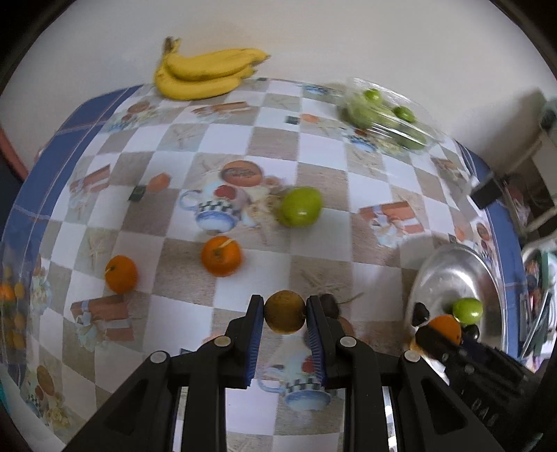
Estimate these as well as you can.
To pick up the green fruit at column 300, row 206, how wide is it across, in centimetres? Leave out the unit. 4.4
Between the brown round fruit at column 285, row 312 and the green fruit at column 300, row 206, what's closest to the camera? brown round fruit
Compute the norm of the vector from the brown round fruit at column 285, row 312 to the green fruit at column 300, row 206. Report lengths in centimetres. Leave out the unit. 11.3
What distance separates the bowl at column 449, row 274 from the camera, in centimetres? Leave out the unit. 22.7
